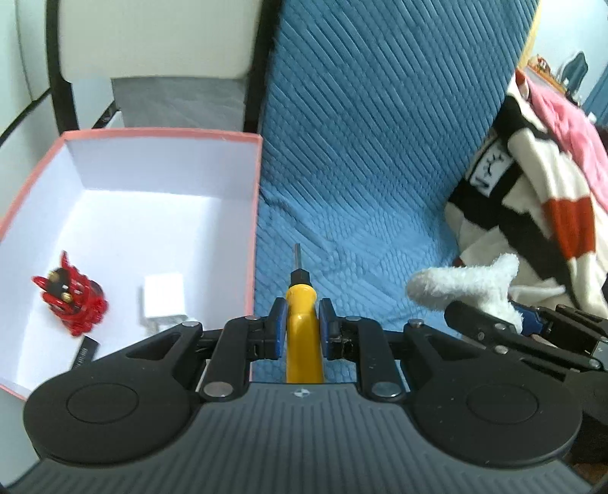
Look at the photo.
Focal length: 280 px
Quick one: depth of point (208, 303), in cm? Use a full sentence.
=> The distance from the camera to point (208, 303) is 32.2 cm.
Does the camera see point (387, 173) from a shorter distance than point (200, 318)?
=> Nope
Depth to point (90, 285), please. Report lengths in cm. Use a full sentence.
=> The distance from the camera to point (90, 285) is 24.4 cm.
Of the two, point (333, 405) and point (336, 295), which one is farther back? Use a full sentence.
=> Of point (333, 405) and point (336, 295), the more remote from the camera is point (336, 295).
Check: point (241, 73) nearer than 20 cm to camera?
=> Nope
